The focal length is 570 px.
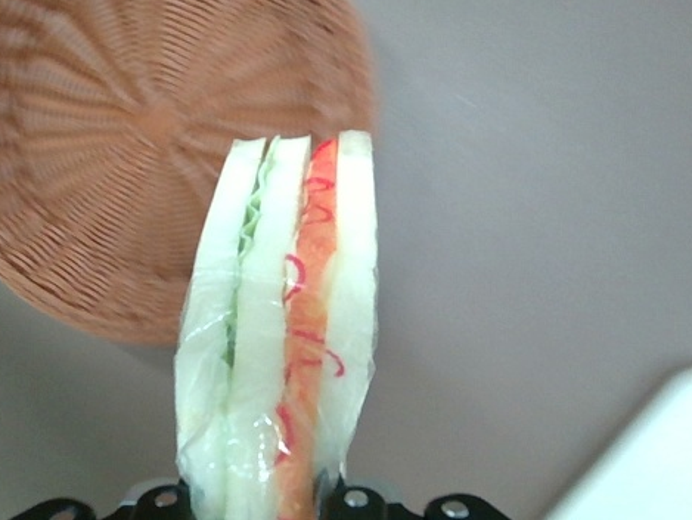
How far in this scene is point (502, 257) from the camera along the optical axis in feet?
1.370

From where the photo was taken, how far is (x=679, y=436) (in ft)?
1.417

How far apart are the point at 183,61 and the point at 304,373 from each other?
0.315 meters

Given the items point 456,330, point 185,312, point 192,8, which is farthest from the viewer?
point 456,330

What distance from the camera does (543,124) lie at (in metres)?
0.403

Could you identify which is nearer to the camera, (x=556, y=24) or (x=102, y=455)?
(x=556, y=24)

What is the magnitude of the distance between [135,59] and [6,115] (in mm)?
101

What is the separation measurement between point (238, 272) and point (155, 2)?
0.305 meters

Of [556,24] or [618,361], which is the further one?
[618,361]

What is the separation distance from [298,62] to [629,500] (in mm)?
402

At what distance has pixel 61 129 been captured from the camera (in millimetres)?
398

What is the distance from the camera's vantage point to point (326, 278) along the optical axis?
158mm

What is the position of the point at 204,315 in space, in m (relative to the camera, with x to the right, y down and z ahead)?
(-0.038, 0.015, 0.151)

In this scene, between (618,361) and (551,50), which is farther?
(618,361)

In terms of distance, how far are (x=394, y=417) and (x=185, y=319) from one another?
31.5 cm

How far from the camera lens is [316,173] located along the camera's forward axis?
18.6 cm

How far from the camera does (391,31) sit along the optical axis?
395 millimetres

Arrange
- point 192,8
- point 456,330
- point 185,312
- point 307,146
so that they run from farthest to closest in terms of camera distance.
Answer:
1. point 456,330
2. point 192,8
3. point 307,146
4. point 185,312

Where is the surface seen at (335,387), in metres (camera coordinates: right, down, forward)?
(-0.003, 0.031, 0.140)

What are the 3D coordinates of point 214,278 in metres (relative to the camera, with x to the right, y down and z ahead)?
(-0.037, 0.005, 0.158)

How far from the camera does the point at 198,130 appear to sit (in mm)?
395

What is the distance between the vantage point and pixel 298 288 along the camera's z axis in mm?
154

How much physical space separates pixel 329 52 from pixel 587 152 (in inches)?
7.52
